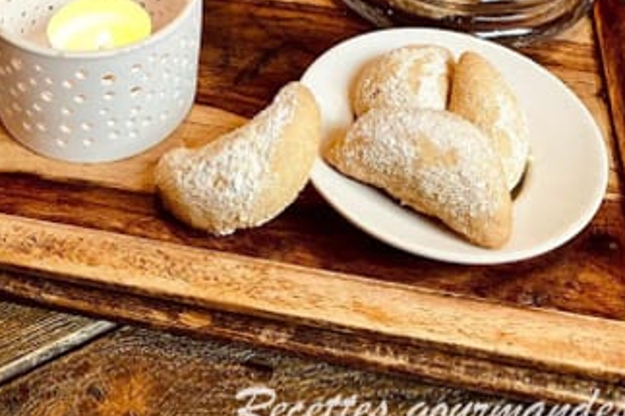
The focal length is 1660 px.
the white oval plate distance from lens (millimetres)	601
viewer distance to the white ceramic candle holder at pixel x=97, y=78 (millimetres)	585
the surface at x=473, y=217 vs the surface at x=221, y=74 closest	surface at x=473, y=217
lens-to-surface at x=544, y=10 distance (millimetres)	672
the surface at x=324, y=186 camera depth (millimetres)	587
